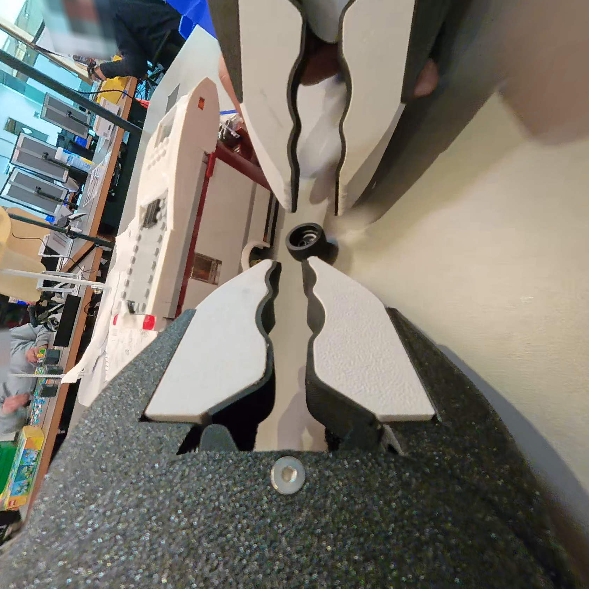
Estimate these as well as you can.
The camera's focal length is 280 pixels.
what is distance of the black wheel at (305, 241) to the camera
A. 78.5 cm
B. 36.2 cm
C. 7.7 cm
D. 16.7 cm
D
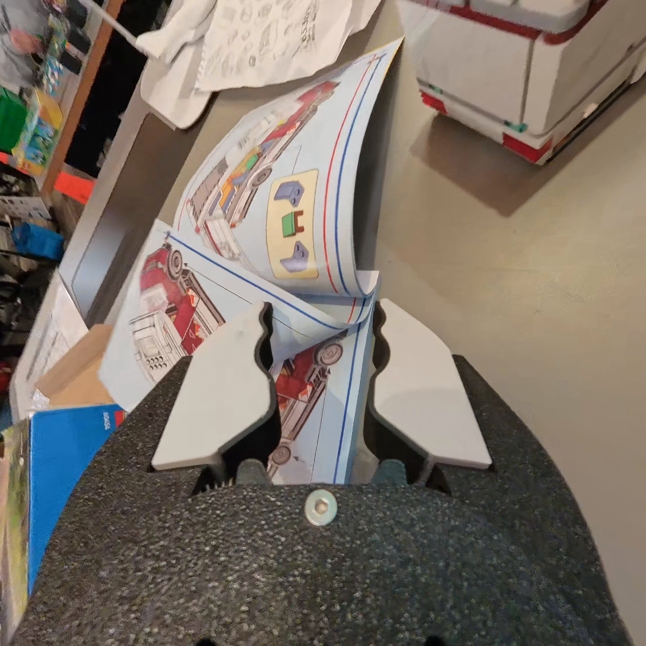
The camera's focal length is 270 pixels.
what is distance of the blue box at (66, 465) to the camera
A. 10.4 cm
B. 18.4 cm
B
